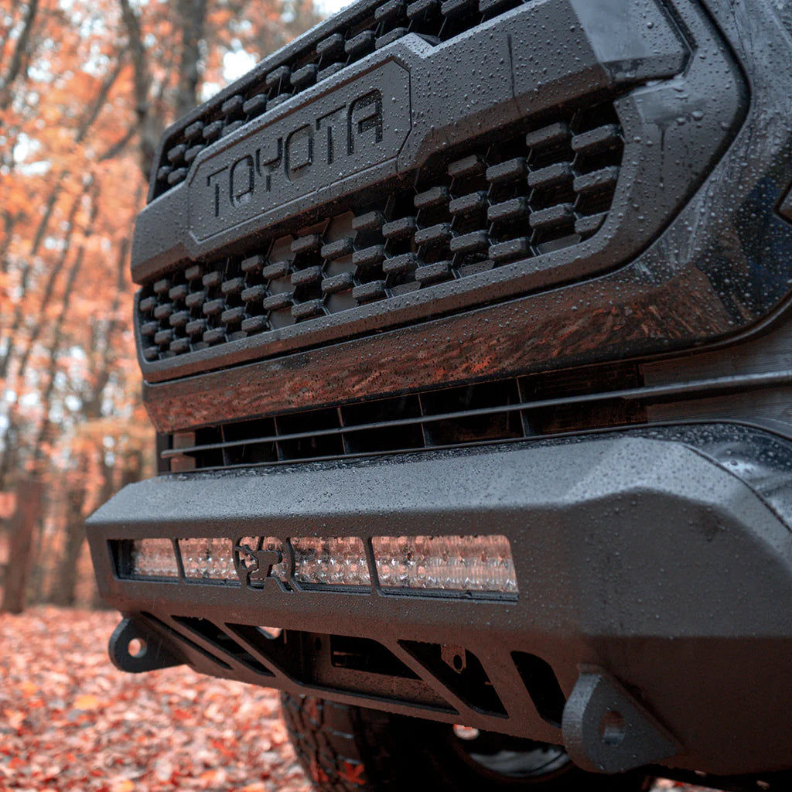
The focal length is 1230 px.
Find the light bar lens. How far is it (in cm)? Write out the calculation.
Pixel: (331, 560)
Opposite edges: (119, 560), (512, 566)
Span in pixels = √((512 − 119)² + (566 − 560)²) = 393 px
Physical span ≈ 50.2 cm
Distance from the camera = focal length × physical span / span in pixels = 1230 × 50.2 / 393 = 157.1 cm
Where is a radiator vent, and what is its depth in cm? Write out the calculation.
Pixel: (422, 419)
Opposite edges: (161, 455), (640, 391)
Span in pixels = √((640 − 161)² + (455 − 391)²) = 483 px
Physical span ≈ 63.9 cm
Distance from the camera = focal length × physical span / span in pixels = 1230 × 63.9 / 483 = 162.7 cm
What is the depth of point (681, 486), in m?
1.273
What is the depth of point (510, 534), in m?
1.366
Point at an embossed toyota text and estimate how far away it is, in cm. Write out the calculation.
Pixel: (296, 152)
Opposite edges: (212, 195), (382, 109)
Span in pixels = √((382 − 212)² + (195 − 109)²) = 191 px
Physical span ≈ 26.8 cm
Distance from the camera = focal length × physical span / span in pixels = 1230 × 26.8 / 191 = 172.6 cm
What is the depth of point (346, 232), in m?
1.698
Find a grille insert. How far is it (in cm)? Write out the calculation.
Pixel: (399, 237)
Opposite edges: (141, 336), (621, 154)
Span in pixels = √((621 − 141)² + (336 − 154)²) = 513 px
Physical span ≈ 66.1 cm
Distance from the camera = focal length × physical span / span in pixels = 1230 × 66.1 / 513 = 158.5 cm
